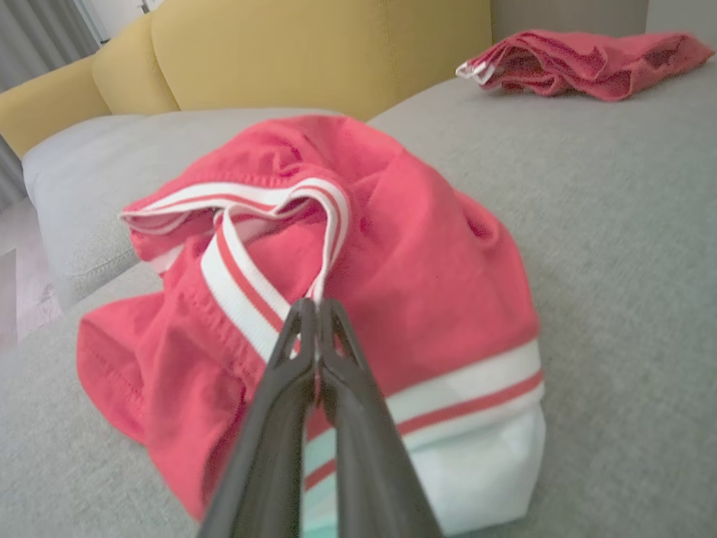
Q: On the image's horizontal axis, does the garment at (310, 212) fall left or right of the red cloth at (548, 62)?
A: left
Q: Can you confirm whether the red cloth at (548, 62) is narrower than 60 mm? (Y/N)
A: Y.
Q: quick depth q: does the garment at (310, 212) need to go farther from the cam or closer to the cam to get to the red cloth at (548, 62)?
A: farther
